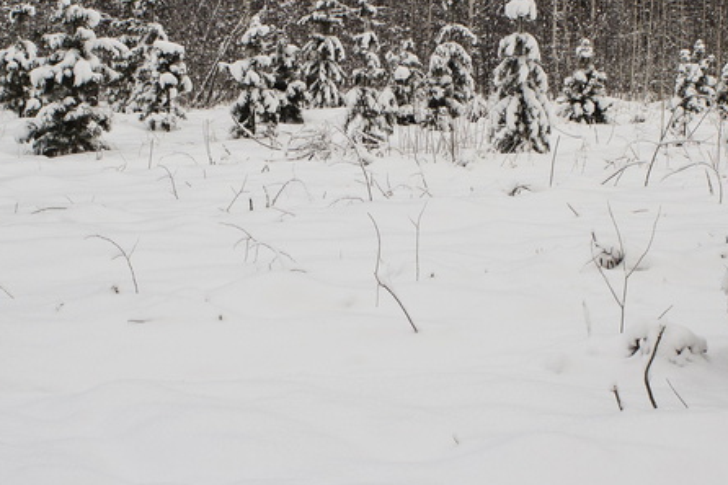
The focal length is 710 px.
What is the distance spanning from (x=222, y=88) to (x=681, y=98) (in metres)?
10.7

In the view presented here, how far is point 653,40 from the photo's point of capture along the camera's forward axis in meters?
21.2

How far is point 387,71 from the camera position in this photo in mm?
18214

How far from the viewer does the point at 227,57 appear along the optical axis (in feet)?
60.2

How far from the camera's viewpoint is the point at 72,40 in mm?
9035

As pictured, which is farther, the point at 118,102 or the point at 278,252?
the point at 118,102

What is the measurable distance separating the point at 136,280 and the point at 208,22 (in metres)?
14.9

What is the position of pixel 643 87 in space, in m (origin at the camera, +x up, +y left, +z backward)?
(4.27, -7.67, -19.35)

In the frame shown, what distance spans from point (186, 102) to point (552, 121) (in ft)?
33.7

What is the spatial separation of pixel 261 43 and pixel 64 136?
11.6 ft

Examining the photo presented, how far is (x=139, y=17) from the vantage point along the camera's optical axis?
55.2 feet

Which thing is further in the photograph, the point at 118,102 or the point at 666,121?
the point at 118,102

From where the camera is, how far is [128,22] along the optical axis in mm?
15788

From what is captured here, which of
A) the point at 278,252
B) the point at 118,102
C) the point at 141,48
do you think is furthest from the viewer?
the point at 118,102

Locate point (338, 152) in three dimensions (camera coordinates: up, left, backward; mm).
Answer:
(1065, 298, -8332)

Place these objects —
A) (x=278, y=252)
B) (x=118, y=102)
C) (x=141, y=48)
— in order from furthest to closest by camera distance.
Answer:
(x=118, y=102) → (x=141, y=48) → (x=278, y=252)

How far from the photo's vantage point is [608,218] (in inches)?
197

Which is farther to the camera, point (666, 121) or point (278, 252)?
point (666, 121)

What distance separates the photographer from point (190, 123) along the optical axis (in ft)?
43.0

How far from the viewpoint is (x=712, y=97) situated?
579 inches

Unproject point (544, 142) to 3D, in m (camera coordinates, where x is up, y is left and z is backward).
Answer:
(1.35, -2.42, -9.51)

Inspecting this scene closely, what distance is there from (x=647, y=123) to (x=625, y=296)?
1091cm

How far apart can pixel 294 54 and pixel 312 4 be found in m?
2.62
